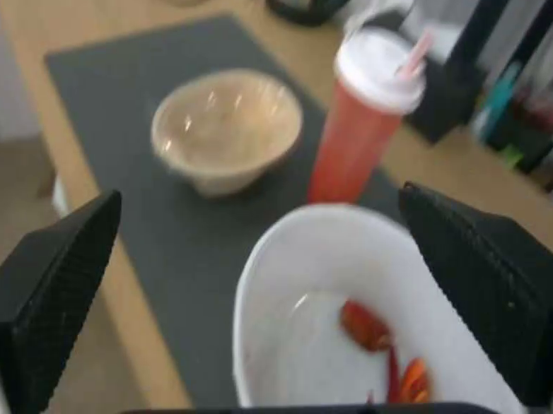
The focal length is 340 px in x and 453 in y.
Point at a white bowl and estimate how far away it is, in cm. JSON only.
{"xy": [227, 125], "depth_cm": 50.7}
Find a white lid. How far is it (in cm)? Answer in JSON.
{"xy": [370, 58], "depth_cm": 34.6}
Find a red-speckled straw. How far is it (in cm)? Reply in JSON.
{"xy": [408, 70], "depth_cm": 32.6}
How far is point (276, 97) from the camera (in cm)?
51.1
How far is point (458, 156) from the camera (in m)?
0.629
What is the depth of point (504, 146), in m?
1.020
